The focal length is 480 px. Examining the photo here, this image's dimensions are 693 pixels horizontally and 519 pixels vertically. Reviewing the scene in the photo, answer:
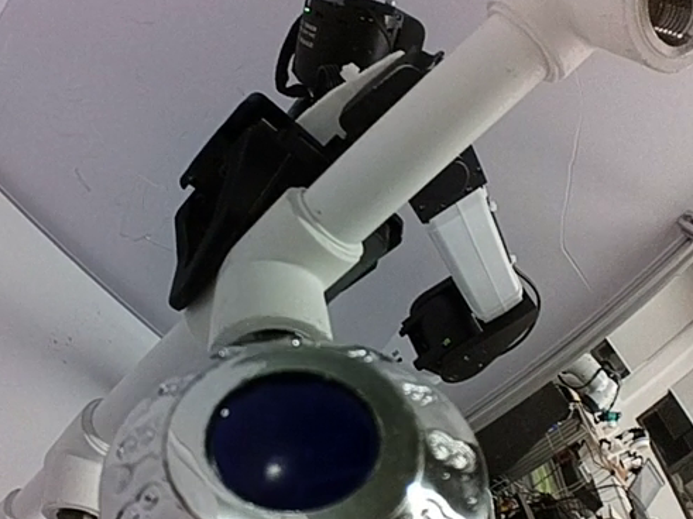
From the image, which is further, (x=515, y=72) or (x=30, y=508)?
(x=30, y=508)

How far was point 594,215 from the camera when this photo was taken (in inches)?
25.67

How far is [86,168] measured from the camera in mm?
672

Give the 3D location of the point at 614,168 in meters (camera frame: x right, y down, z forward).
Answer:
(0.392, -0.134, 0.622)

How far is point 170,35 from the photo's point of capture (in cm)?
59.4

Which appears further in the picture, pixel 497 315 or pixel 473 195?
pixel 497 315

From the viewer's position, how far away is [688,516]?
10.039 ft

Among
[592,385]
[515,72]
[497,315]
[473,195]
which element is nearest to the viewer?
[515,72]

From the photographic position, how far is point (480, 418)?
0.781 m

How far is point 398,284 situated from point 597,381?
158.4cm

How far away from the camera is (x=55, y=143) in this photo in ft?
2.158

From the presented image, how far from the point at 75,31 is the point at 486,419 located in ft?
3.009

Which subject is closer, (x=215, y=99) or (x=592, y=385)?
(x=215, y=99)

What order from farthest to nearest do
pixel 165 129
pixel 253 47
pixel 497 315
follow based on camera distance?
pixel 165 129 → pixel 253 47 → pixel 497 315

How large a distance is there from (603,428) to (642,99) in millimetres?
2658

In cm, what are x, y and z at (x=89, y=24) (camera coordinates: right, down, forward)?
(-37.3, -35.7, 58.7)

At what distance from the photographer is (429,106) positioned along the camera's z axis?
147mm

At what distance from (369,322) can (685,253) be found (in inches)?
20.80

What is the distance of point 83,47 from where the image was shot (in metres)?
0.600

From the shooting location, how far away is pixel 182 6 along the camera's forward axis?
0.579m

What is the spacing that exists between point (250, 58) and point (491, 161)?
1.164 feet

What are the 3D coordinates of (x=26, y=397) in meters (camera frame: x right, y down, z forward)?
(-0.388, 0.166, 0.478)

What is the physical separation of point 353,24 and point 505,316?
0.303 meters
